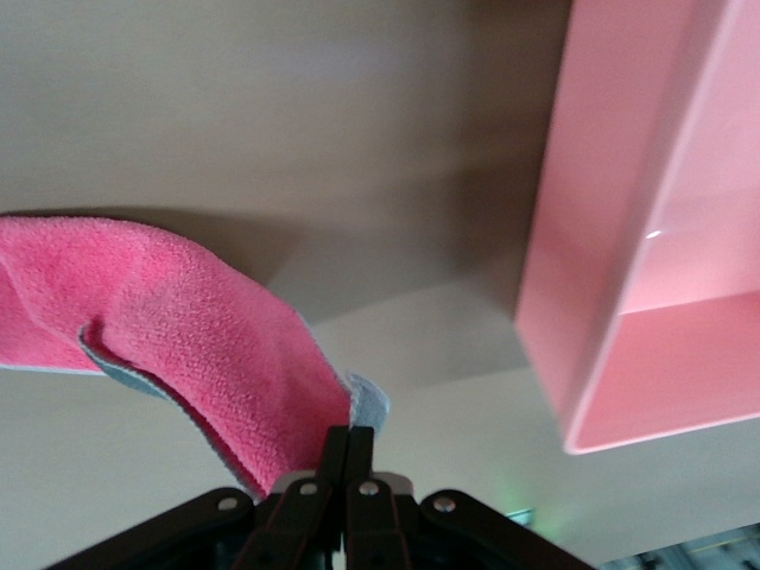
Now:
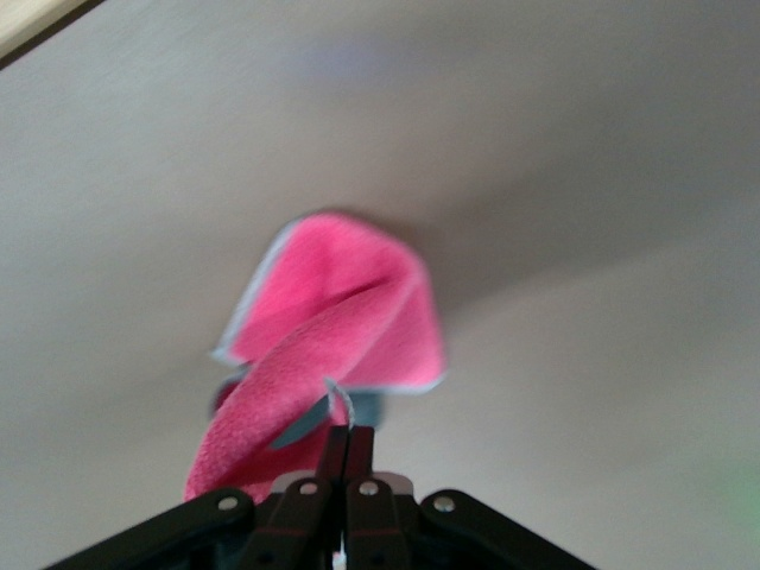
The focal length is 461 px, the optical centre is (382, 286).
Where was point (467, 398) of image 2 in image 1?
[43, 429]
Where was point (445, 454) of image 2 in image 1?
[33, 471]
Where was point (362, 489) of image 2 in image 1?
on the gripper
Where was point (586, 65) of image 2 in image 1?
[88, 191]
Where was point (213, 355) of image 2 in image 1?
out of view
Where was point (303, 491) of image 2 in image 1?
on the gripper
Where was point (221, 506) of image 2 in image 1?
on the gripper
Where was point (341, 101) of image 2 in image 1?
out of view
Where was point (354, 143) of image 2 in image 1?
out of view
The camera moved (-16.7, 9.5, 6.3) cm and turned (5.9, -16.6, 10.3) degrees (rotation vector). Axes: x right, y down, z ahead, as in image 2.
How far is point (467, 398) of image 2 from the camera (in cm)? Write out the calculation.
Match in image 1: (43, 429)
Lens distortion: small
With the camera's turn undone = (43, 429) rotated by (-5.9, 16.6, -10.3) degrees = (237, 500)
Shift in x = 237 - 467 = -230 px
Pixels from centre = 237 - 382 = -145 px
Depth = (focal length × move right - pixels from centre × move ahead) / shift = (461 × (-16.7) - (-145) × 6.3) / (-230) = (-7698.7 - (-913.5)) / (-230) = -6785.2 / (-230) = 29.5 cm
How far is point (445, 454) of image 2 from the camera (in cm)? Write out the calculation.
Match in image 1: (33, 471)
Lens distortion: small
With the camera's turn undone = (33, 471) rotated by (-5.9, 16.6, -10.3) degrees = (234, 540)
Shift in x = 234 - 445 = -211 px
Pixels from centre = 234 - 382 = -148 px
Depth = (focal length × move right - pixels from centre × move ahead) / shift = (461 × (-16.7) - (-148) × 6.3) / (-211) = (-7698.7 - (-932.4)) / (-211) = -6766.3 / (-211) = 32.1 cm
